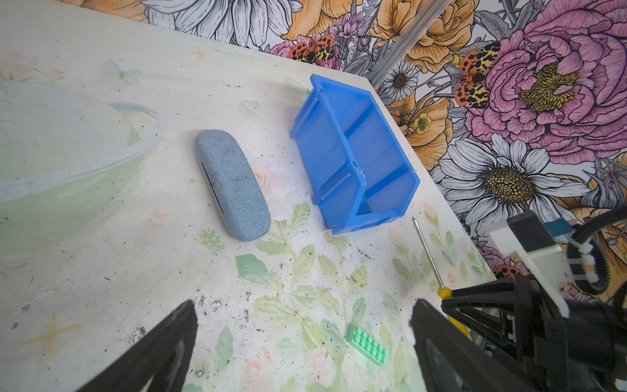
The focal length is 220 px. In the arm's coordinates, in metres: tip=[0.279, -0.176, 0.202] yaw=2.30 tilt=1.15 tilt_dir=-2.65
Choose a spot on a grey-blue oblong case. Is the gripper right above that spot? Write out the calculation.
Grey-blue oblong case: at (232, 185)
Spot straight below the gripper: (218, 343)
Error right in the picture ≈ -0.025 m (as if seen from straight overhead; perspective puts the point's pixel right of the landing spot)
Error up in the picture ≈ 0.158 m
Picture right, in the arm's axes = (cos(yaw), sin(yaw)) = (cos(2.30), sin(2.30)) = (-0.666, 0.746)
Picture up, in the arm's axes = (-sin(yaw), cos(yaw)) = (-0.746, -0.666)
Move = error right × picture right + error up × picture up = -0.025 × (-0.666, 0.746) + 0.158 × (-0.746, -0.666) = (-0.101, -0.124) m
Target = tip + move = (0.279, -0.176) + (-0.101, -0.124) = (0.178, -0.300) m
Distance to move = √((-0.101)² + (-0.124)²) = 0.160 m
Lined up (within 0.02 m)? 0.160 ≥ 0.02, so no
